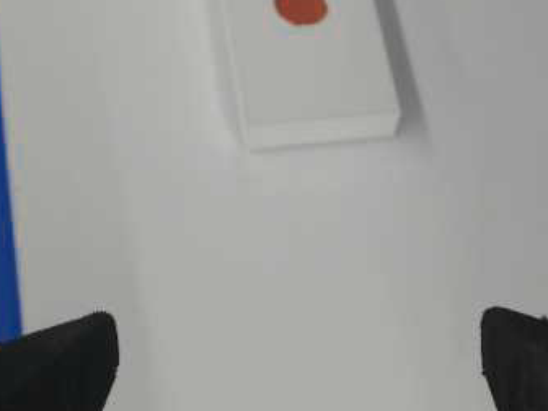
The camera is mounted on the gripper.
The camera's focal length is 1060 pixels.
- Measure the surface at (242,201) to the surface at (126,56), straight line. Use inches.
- 2.9 inches.
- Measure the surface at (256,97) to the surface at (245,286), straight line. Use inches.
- 2.7 inches.
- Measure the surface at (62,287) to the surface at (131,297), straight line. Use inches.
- 0.9 inches.
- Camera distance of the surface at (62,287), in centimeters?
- 35.1 centimeters.
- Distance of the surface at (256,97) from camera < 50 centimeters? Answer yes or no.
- Yes.
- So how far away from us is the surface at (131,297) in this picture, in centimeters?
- 35.0 centimeters.
